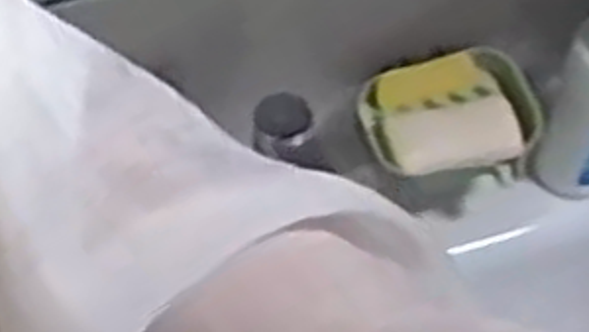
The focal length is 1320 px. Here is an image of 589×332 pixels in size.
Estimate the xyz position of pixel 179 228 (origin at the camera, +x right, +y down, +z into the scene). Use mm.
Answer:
(-26, 14, 297)

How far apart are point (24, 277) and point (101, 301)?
0.058 ft

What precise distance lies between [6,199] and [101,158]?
26 mm

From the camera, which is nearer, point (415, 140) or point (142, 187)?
point (142, 187)

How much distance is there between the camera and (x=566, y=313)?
3.697 ft

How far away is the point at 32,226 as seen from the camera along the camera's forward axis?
0.944 ft

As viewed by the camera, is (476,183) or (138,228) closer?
(138,228)

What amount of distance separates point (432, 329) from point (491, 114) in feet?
2.489

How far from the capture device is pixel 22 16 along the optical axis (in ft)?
1.025

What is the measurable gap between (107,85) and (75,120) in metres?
0.018

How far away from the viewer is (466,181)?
3.424 ft

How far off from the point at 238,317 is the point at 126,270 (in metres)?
0.027

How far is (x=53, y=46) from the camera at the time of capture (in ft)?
1.030

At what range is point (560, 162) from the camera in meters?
1.065

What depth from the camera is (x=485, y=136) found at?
1022 mm

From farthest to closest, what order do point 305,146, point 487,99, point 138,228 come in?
point 487,99, point 305,146, point 138,228

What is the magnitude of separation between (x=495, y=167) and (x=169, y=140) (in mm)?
735

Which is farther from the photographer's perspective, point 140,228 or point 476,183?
point 476,183

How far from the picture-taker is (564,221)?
1.096 meters

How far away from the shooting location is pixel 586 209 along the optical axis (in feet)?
3.585

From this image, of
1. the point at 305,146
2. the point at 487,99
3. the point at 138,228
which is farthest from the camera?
the point at 487,99

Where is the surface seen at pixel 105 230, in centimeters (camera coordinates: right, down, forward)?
(-4.2, 1.4, 29.1)

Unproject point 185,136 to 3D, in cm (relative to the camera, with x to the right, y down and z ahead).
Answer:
(-2.7, -0.7, 32.2)
